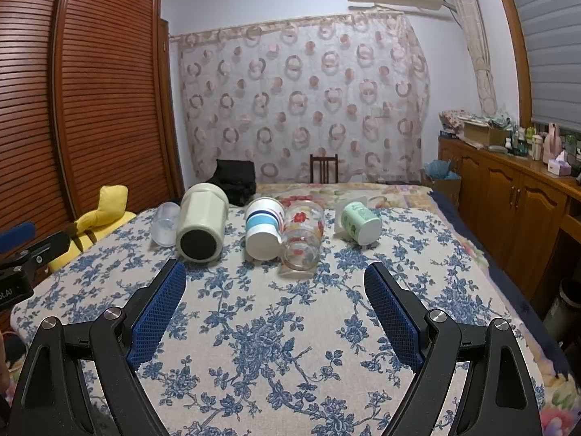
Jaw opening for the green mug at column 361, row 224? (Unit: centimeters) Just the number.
4.9
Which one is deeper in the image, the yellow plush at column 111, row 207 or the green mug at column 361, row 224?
yellow plush
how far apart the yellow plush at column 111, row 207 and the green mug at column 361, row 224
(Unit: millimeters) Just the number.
743
